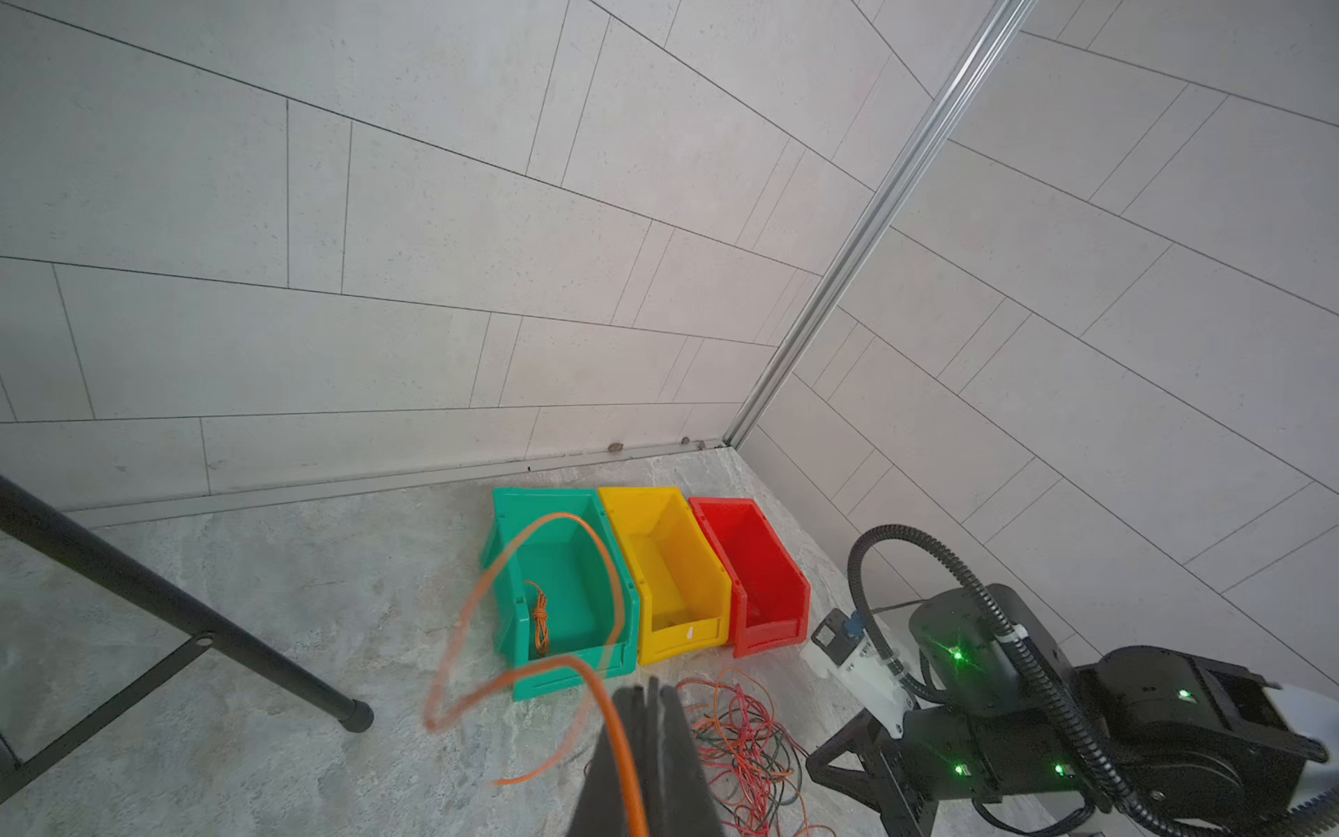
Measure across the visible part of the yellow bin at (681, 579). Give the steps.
Real span ≈ 18.1 cm
Opposite edges: (653, 488), (691, 650)
Apparent span = sqrt((691 - 653)^2 + (650 - 488)^2) = 166 px
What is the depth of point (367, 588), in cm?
42.2
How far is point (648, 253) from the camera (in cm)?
54.9
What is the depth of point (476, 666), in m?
0.415
